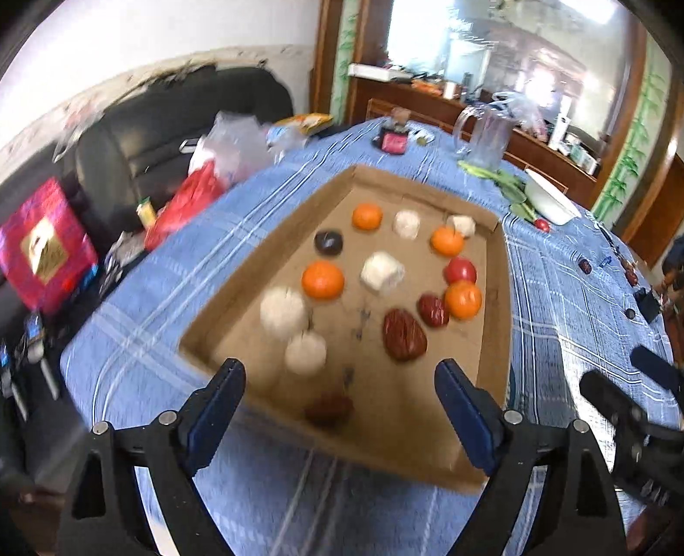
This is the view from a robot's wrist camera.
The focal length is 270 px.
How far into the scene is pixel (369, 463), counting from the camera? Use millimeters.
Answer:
109 millimeters
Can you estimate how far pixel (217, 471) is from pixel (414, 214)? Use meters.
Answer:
0.294 meters
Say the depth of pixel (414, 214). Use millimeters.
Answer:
282 millimeters
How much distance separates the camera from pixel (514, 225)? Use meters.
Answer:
0.355 meters
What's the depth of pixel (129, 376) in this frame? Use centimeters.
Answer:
13.7 centimeters
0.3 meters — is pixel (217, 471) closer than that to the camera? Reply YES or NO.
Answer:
YES
